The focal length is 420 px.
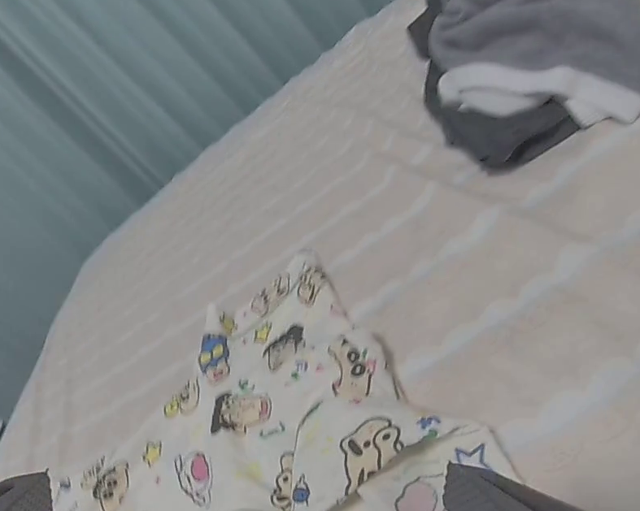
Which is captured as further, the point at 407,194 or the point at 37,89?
the point at 37,89

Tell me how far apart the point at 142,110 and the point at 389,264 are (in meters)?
1.306

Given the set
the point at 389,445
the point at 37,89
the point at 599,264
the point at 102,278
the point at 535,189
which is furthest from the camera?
the point at 37,89

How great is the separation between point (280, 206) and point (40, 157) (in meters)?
1.255

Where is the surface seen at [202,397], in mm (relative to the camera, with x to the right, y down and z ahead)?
(-109, 135, 375)

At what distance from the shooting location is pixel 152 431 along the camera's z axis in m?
0.369

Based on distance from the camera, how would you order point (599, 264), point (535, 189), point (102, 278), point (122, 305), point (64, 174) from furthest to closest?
point (64, 174) → point (102, 278) → point (122, 305) → point (535, 189) → point (599, 264)

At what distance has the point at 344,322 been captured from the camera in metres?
0.339

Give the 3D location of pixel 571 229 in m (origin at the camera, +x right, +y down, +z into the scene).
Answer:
(0.171, -0.018, 0.271)

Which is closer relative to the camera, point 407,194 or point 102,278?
point 407,194

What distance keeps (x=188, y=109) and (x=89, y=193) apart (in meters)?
0.505

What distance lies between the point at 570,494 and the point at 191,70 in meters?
1.491

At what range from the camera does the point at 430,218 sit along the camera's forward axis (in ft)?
1.214

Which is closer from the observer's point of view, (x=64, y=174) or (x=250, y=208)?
(x=250, y=208)

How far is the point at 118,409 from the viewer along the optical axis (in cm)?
47.1

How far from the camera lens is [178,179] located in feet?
4.041

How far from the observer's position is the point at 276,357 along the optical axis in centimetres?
35.3

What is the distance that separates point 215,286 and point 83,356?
35.6 centimetres

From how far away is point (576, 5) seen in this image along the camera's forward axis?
30.7cm

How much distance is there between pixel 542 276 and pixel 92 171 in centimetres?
154.3

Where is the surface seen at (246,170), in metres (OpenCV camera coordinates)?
(-0.143, -0.172, 0.828)

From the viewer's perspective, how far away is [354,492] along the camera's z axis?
0.234 m

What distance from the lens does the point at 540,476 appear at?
18.5 centimetres
